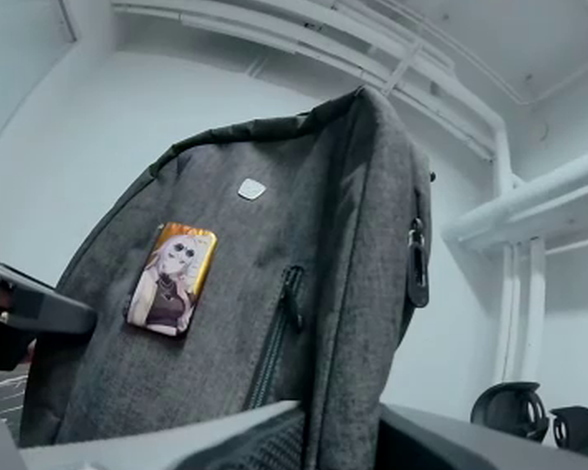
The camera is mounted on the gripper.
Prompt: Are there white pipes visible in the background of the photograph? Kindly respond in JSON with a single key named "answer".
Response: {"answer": "yes"}

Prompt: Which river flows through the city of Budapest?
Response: The Danube flows through the city of Budapest.

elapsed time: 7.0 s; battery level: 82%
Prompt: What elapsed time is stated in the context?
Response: 7.0 s

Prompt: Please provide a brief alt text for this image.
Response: Grey backpack with an illustrated character badge

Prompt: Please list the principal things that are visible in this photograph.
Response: Grey bag, illustrated badge, zips, white pipes, white walls

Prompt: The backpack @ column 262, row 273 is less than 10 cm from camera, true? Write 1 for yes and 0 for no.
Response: 0

